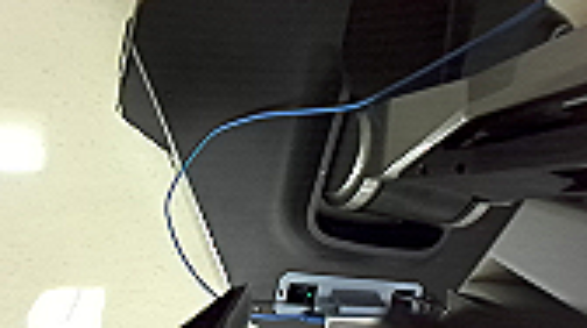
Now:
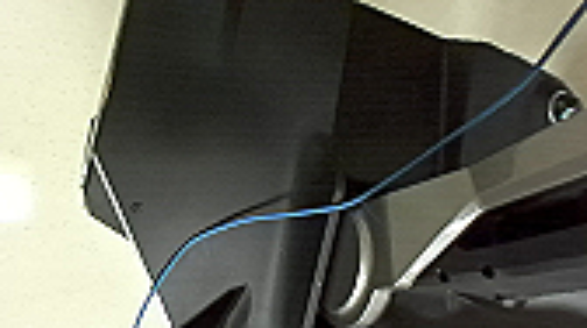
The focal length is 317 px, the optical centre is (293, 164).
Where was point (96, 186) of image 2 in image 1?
[134, 78]
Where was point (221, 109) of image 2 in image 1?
[242, 15]
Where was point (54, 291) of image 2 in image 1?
[87, 202]
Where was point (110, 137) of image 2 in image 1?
[145, 33]
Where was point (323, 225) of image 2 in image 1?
[330, 122]
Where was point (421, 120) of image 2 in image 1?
[426, 44]
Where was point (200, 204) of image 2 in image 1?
[223, 99]
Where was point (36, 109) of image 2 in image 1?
[64, 32]
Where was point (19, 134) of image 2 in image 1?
[49, 55]
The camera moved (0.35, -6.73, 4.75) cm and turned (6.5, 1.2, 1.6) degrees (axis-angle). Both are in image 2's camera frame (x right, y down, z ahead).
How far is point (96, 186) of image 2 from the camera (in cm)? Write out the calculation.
Match in image 1: (134, 78)
Lens distortion: small
Corrected for the turn = (134, 78) rotated by (-6.5, -1.2, -1.6) degrees = (128, 119)
Parallax in y = 119 - 186 = -67 px
Pixels from centre = 119 - 164 = -45 px
Depth = (focal length * move down - pixels from centre * move ahead) / parallax = (317 * (-6.73) - (-45) * 4.75) / (-67) = (-2133.41 - (-213.75)) / (-67) = -1919.66 / (-67) = 28.7 cm
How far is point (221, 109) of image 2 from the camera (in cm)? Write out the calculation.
Match in image 1: (242, 15)
Lens distortion: small
Corrected for the turn = (242, 15) rotated by (-6.5, -1.2, -1.6) degrees = (234, 58)
Parallax in y = 58 - 109 = -51 px
Pixels from centre = 58 - 164 = -106 px
Depth = (focal length * move down - pixels from centre * move ahead) / parallax = (317 * (-6.73) - (-106) * 4.75) / (-51) = (-2133.41 - (-503.5)) / (-51) = -1629.91 / (-51) = 32.0 cm
